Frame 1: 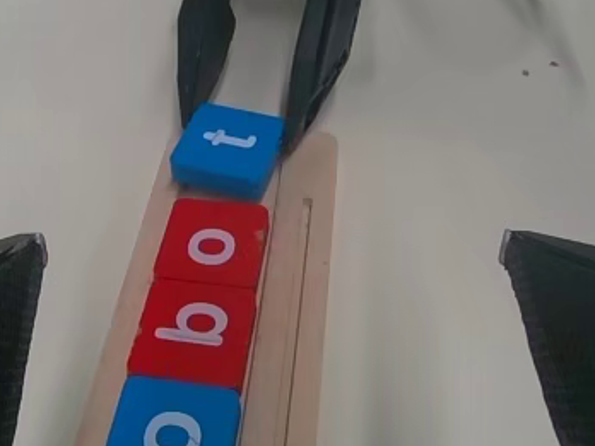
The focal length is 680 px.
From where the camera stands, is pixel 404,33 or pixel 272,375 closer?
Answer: Pixel 272,375
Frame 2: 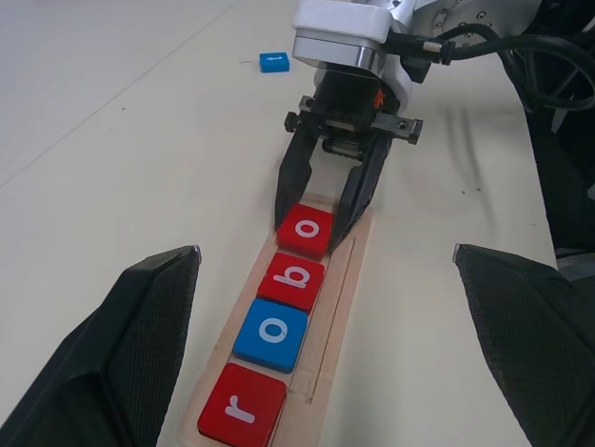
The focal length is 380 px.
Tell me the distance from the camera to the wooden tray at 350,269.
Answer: Around 22.2 cm
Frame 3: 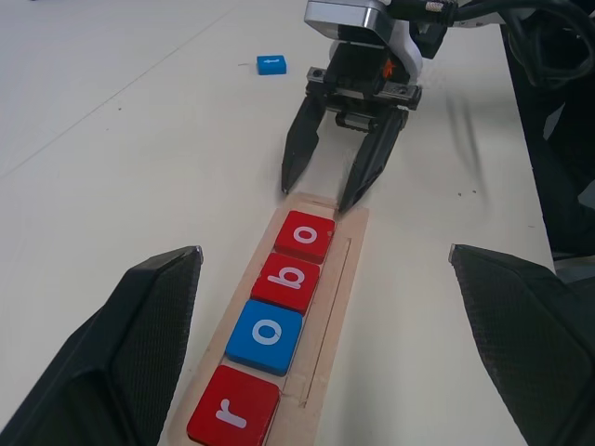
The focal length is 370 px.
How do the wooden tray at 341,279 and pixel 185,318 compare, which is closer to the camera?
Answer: Pixel 185,318
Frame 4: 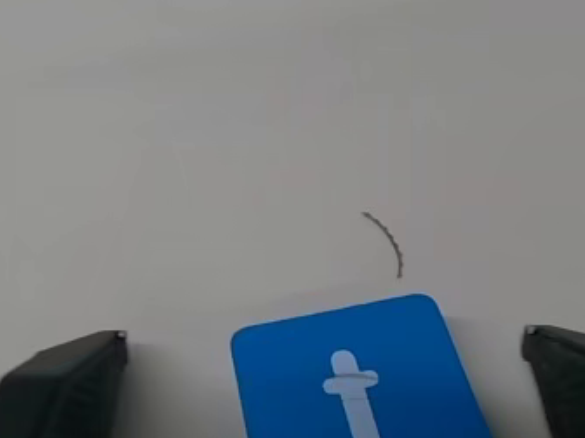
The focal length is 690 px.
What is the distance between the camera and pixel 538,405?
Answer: Around 11.2 cm
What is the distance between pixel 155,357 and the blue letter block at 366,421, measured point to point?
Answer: Around 3.9 cm
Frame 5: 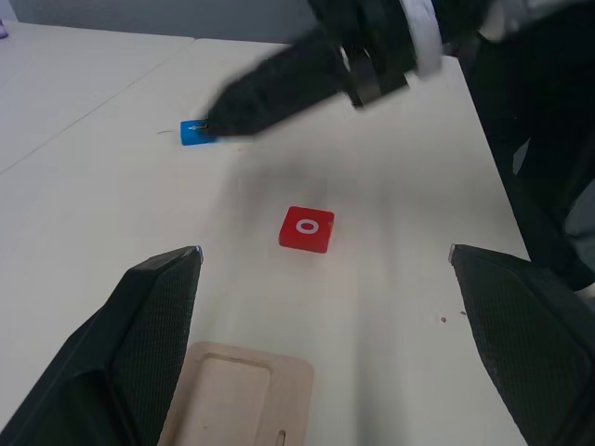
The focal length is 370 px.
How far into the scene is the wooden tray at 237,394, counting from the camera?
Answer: Around 18.0 cm
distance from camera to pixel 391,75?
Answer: Around 16.8 cm
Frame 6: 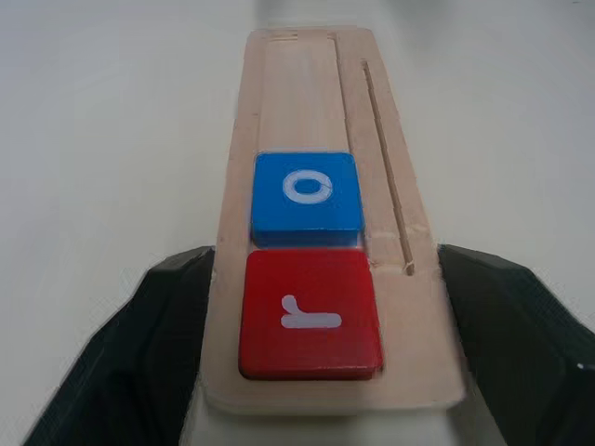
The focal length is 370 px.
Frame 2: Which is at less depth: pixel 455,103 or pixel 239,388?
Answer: Pixel 239,388
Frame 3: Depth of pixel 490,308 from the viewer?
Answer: Around 8.3 cm
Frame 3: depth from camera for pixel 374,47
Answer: Around 21.5 cm
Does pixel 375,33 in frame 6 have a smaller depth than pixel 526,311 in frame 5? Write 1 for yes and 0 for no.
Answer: 0
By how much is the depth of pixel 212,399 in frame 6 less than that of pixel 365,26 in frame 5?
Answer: 7.9 cm
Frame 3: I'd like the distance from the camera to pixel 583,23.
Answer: Around 16.7 cm
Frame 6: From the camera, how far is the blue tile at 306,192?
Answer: Around 10.7 cm
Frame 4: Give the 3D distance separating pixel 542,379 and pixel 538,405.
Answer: Around 1.7 cm
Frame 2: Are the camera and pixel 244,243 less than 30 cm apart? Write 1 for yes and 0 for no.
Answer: 1
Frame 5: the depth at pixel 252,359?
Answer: Around 19.5 cm
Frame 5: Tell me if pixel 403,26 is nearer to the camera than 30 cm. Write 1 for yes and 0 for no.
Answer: 1
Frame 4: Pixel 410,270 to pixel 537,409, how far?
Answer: Around 3.4 cm
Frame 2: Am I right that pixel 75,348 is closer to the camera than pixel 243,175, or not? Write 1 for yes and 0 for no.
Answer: 1
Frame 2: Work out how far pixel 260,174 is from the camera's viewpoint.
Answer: Around 28.1 cm
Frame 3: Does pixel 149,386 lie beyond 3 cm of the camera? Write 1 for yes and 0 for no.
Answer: 1
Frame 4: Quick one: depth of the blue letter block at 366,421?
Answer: Around 9.7 cm
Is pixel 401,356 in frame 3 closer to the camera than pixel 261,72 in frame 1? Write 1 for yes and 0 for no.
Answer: 1
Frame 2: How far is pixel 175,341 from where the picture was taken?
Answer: Around 8.2 cm
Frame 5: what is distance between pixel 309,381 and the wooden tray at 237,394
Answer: Around 3.7 cm
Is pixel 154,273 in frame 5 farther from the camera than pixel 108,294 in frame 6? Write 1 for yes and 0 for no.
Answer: 0
